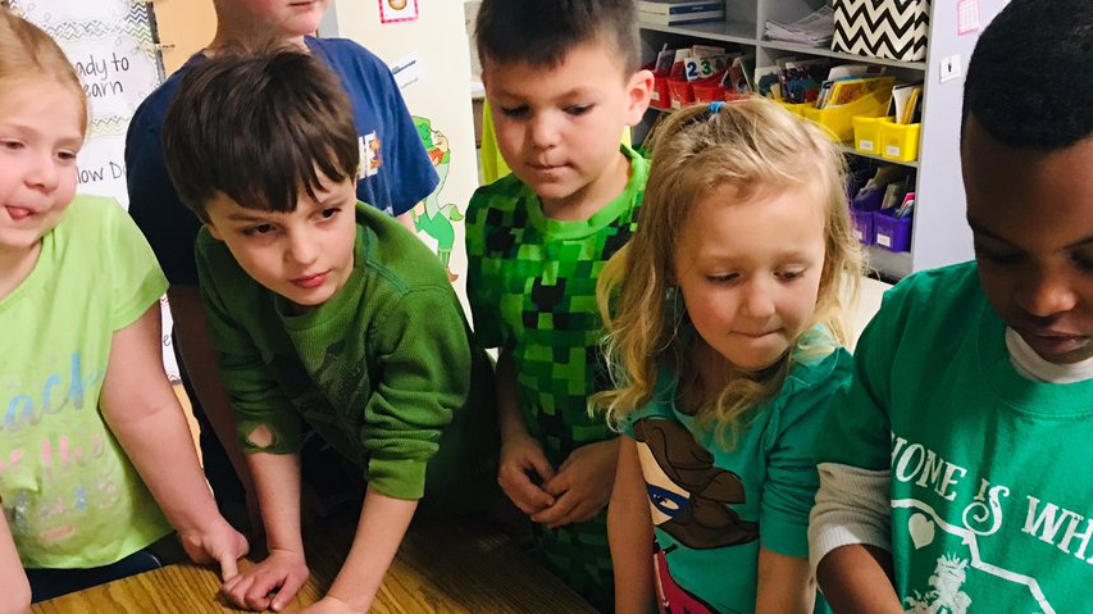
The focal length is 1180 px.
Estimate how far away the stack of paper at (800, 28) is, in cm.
518.8
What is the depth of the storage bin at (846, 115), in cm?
494.9
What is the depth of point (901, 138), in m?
4.770
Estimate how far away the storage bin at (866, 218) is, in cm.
506.6
